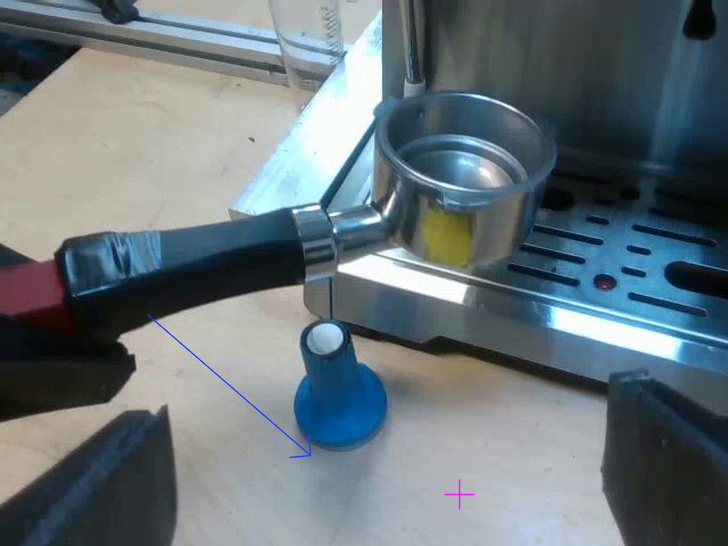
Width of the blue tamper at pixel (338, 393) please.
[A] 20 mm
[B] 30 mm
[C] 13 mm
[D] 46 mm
D
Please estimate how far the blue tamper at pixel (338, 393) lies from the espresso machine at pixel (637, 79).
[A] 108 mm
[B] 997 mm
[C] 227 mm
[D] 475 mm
C
